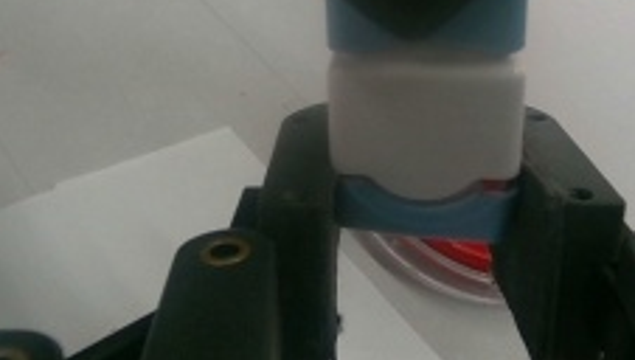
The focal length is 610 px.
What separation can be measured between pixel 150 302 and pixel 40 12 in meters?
0.115

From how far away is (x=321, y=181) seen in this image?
80 mm

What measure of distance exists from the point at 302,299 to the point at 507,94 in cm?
3.5

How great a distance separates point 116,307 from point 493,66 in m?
0.108

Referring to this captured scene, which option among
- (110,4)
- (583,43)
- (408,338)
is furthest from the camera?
(583,43)

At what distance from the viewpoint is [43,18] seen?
20.5 cm

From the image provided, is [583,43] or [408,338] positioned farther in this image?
[583,43]

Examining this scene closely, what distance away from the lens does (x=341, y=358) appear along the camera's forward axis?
0.501 ft

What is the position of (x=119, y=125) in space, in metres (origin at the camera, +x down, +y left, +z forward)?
(-0.016, 0.058, 0.183)

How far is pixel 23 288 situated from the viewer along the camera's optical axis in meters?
0.143

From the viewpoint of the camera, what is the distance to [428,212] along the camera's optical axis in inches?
3.30

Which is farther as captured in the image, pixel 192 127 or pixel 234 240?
pixel 192 127

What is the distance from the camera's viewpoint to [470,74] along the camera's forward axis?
0.237 feet

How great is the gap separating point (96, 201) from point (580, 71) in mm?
229

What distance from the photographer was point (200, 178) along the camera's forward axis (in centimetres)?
17.8

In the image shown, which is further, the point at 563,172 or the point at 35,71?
the point at 35,71

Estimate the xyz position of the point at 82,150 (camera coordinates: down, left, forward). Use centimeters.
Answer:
(-0.9, 6.4, 17.3)

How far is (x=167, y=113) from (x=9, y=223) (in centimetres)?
5.6

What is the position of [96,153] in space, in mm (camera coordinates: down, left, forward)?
(-8, 61, 174)

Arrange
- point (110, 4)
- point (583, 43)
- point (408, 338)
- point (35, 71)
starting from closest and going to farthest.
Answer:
1. point (408, 338)
2. point (35, 71)
3. point (110, 4)
4. point (583, 43)

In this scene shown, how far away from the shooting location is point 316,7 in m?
0.256

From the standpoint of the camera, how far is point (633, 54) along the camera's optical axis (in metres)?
0.316
